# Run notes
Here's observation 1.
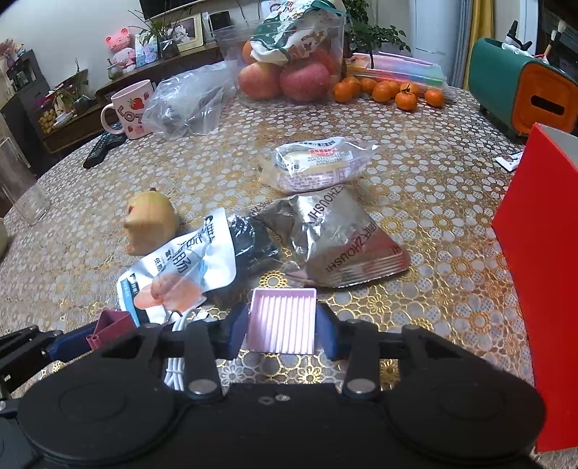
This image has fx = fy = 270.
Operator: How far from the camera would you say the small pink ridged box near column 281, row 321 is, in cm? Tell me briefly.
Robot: 14.3 cm from the camera.
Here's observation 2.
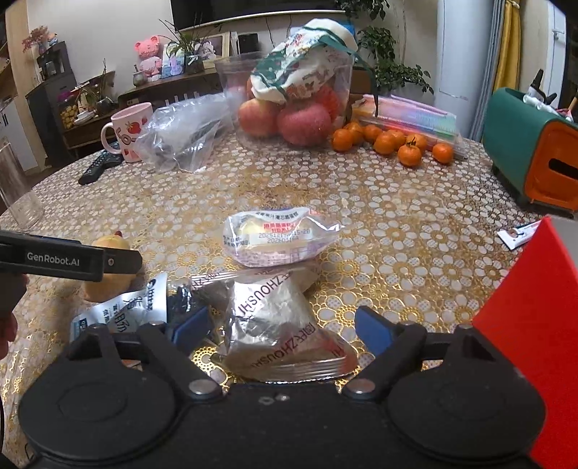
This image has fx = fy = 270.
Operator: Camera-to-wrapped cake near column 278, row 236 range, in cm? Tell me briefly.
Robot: Looks like 18.6 cm.
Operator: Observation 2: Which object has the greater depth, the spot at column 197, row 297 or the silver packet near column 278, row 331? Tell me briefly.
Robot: The spot at column 197, row 297, it's more distant.
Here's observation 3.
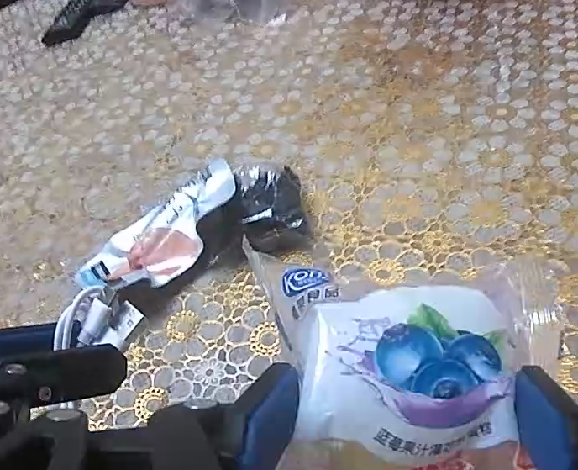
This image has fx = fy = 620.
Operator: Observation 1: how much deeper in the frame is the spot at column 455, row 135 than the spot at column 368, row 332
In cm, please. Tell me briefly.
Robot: Approximately 21.0 cm.
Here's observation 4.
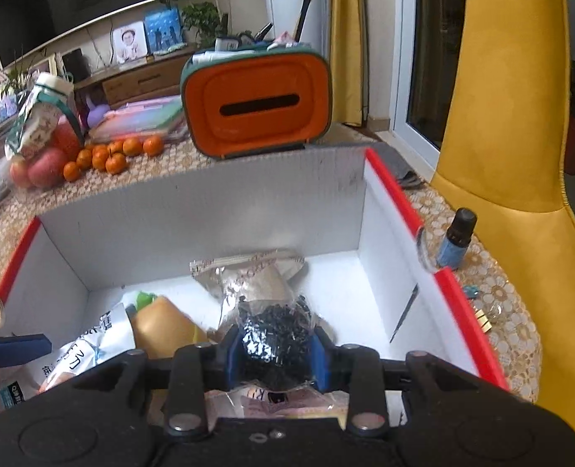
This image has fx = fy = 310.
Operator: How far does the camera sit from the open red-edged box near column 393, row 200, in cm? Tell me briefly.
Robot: Estimated at 18.4 cm.
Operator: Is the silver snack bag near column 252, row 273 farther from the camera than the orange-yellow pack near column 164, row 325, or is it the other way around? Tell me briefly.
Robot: My answer is the silver snack bag.
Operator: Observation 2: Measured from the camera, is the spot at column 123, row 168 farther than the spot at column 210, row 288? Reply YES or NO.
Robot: YES
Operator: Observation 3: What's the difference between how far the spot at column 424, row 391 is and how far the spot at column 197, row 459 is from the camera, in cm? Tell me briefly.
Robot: It's 4.6 cm farther away.
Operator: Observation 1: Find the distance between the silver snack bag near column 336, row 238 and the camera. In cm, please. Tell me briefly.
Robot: That's 16.8 cm.
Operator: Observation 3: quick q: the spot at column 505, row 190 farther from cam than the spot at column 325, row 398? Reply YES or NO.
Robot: YES
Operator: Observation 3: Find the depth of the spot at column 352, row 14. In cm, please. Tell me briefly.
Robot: I'd say 52.1 cm.
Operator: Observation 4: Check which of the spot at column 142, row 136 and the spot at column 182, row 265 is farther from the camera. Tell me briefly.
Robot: That would be the spot at column 142, row 136.
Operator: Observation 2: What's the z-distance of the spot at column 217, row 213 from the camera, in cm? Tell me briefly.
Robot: Depth: 29.5 cm.
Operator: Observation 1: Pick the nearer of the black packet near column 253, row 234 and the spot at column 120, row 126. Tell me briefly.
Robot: The black packet near column 253, row 234 sits closer.
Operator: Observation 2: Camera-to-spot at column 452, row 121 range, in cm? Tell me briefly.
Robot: The depth is 36.6 cm.
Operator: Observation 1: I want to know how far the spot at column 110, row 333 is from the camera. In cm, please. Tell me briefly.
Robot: Somewhere near 12.7 cm.
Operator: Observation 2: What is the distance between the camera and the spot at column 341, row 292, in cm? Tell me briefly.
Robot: Approximately 20.9 cm.
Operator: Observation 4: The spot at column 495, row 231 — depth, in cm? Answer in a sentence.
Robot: The camera is 31.2 cm from the spot at column 495, row 231.
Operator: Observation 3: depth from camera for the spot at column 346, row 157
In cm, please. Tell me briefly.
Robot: Roughly 39.1 cm from the viewpoint.
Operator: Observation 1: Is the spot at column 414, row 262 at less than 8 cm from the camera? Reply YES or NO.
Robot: NO
